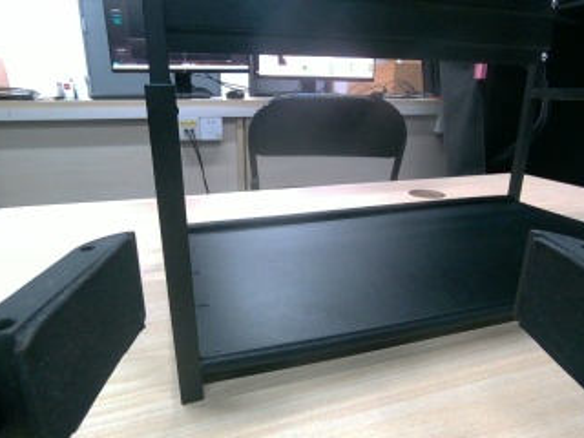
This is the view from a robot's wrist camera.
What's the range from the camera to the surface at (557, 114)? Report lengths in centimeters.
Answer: 136.4 cm
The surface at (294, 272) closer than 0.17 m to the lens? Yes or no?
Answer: no
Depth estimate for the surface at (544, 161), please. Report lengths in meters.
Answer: 1.430 m
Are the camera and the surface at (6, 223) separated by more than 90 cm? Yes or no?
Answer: no
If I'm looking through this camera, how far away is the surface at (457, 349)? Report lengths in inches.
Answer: 8.2 in
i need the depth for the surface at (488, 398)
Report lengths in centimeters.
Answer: 17.6 cm
